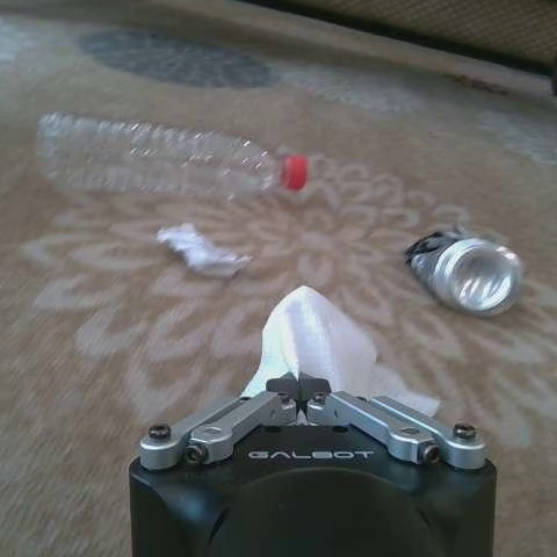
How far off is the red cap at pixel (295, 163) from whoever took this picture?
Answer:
It's 414 millimetres away.
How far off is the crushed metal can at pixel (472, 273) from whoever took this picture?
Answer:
It's 352 millimetres away.
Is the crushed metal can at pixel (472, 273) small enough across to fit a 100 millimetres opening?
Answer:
yes
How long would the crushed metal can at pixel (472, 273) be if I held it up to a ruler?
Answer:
close to 95 millimetres
